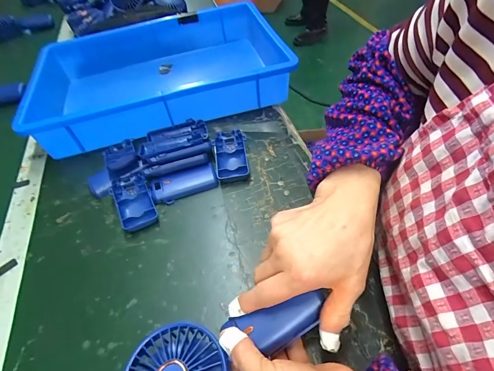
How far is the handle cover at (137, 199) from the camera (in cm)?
41.9
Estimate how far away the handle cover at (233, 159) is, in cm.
46.1
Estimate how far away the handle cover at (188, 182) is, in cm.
42.3
